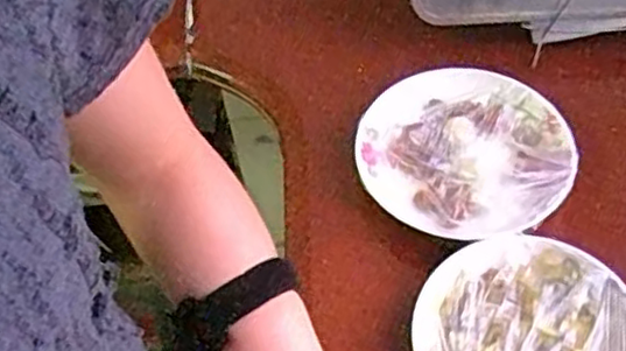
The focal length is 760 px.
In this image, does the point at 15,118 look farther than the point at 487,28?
No

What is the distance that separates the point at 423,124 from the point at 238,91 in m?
0.220

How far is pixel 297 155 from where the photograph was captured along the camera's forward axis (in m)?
0.749

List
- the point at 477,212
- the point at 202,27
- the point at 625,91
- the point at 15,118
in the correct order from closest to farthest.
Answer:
1. the point at 15,118
2. the point at 477,212
3. the point at 625,91
4. the point at 202,27

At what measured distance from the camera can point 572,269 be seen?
1.994 ft

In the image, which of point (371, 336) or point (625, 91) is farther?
point (625, 91)

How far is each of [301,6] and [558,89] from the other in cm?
30.6

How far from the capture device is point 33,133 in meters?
0.226

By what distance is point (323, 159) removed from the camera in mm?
732

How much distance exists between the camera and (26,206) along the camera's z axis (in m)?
0.219

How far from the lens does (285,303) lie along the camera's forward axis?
42.6cm

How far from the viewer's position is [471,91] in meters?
0.722

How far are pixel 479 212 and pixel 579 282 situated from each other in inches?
4.08

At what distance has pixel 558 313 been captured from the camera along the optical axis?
586mm

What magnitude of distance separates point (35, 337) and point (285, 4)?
706 mm

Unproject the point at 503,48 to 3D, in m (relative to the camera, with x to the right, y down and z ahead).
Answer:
(0.198, -0.133, 0.788)

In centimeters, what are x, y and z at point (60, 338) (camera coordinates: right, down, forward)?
(-7.4, 4.8, 22.7)

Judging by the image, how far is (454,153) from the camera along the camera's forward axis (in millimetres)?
696

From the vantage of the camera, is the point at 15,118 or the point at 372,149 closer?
the point at 15,118

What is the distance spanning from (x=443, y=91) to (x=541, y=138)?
0.101 metres

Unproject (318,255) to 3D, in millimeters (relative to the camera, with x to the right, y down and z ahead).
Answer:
(5, 71, 673)

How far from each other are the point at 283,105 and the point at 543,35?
0.277 metres

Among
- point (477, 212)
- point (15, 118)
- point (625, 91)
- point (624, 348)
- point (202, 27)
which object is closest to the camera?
point (15, 118)
